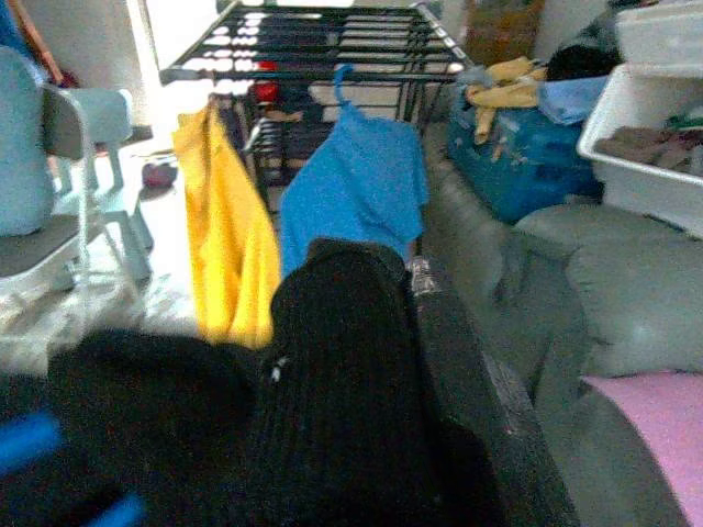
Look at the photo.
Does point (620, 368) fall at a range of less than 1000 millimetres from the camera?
Yes
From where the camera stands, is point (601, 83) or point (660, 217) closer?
Should be point (660, 217).
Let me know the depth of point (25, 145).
Point (25, 145) sits about 1003 millimetres away.
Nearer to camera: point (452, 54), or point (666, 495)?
Point (666, 495) is the nearer one.
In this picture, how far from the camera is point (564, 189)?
Close to 1003 millimetres.
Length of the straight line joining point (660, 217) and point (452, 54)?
Estimated: 527 millimetres.
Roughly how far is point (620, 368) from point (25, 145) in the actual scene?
Around 1283 millimetres.
